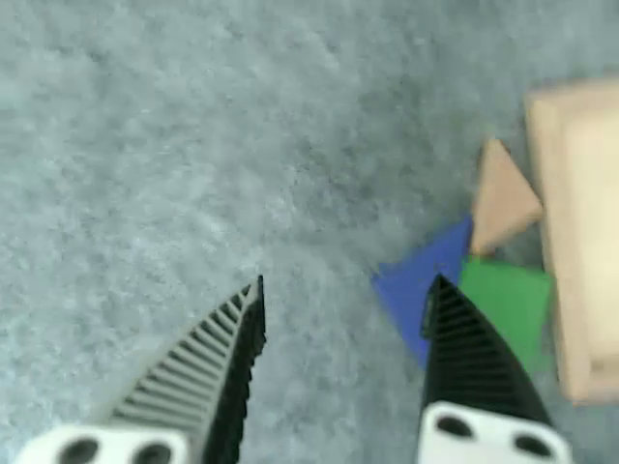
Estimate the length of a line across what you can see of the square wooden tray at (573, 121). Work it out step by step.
Actual size ≈ 12.6 cm
Edges: (573, 86), (573, 400)
Size in pixels = 400 - 86 = 314 px
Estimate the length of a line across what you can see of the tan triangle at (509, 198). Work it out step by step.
Actual size ≈ 2.3 cm
Edges: (477, 196), (538, 201)
Size in pixels = √((538 - 477)² + (201 - 196)²) = 61 px
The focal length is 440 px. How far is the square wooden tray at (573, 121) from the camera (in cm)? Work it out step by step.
Depth = focal length × actual size / size in pixels = 440 × 12.6 / 314 = 17.7 cm
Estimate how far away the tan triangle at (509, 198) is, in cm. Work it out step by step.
Depth = focal length × actual size / size in pixels = 440 × 2.3 / 61 = 16.6 cm
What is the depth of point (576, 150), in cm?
17.0
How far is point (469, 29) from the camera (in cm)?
17.5
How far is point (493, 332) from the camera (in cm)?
10.3
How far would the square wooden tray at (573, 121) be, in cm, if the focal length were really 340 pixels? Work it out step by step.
Depth = focal length × actual size / size in pixels = 340 × 12.6 / 314 = 13.6 cm
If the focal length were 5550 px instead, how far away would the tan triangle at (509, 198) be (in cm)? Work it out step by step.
Depth = focal length × actual size / size in pixels = 5550 × 2.3 / 61 = 209.3 cm
